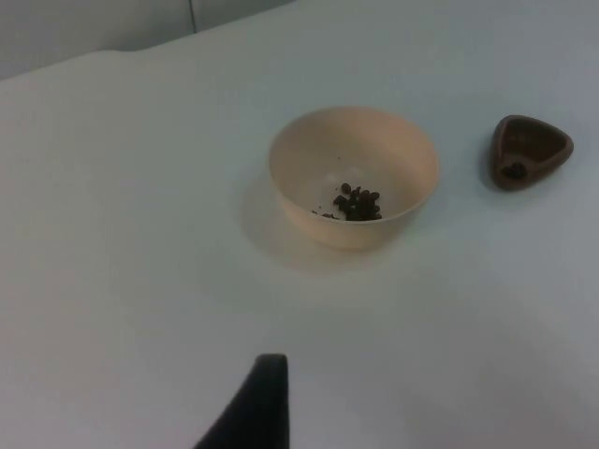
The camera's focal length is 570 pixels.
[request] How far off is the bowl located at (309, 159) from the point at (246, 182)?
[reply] about 68 millimetres
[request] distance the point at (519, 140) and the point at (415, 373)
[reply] about 285 millimetres
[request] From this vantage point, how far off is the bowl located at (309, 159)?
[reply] about 539 millimetres
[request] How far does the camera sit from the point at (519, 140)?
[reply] about 583 millimetres
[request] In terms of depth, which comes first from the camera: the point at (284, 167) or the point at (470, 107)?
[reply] the point at (284, 167)
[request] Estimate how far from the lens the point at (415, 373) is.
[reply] about 429 millimetres
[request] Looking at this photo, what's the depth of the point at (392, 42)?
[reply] about 726 millimetres
